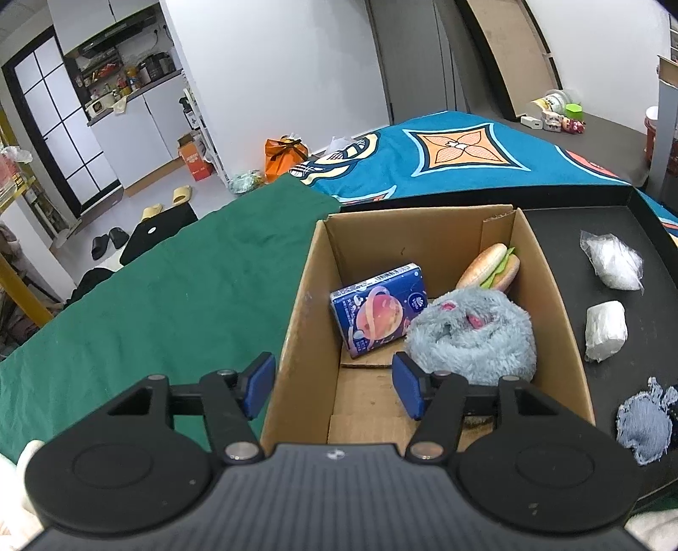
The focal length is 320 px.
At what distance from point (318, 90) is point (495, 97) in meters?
0.962

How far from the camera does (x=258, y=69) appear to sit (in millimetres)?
1134

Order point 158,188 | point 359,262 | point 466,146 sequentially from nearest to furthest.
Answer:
point 359,262 → point 466,146 → point 158,188

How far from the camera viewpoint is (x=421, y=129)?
54.4 centimetres

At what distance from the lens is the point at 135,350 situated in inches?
13.04

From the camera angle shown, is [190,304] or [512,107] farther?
[512,107]

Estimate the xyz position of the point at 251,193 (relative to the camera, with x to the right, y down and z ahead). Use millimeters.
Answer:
(-141, -153, 518)

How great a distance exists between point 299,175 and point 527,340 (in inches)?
18.24

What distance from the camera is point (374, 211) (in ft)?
0.730

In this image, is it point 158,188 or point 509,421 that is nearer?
point 509,421

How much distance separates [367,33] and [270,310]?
1.549 meters

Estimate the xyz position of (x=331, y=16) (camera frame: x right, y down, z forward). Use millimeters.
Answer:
(-11, -1233, 1079)

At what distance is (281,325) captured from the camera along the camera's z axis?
306 millimetres

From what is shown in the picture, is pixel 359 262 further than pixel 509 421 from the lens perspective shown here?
Yes

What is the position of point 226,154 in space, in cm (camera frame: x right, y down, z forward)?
(-50.5, -59.9, 133.9)

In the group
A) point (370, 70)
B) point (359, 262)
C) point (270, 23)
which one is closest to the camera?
point (359, 262)

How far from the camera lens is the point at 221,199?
59.73 inches

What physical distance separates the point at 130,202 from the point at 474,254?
8.267 feet

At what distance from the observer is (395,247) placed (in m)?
0.239

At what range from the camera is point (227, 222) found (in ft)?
1.548

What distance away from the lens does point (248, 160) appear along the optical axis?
4.580 feet

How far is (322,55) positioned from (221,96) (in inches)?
19.81

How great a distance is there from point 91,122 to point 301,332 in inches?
101.17
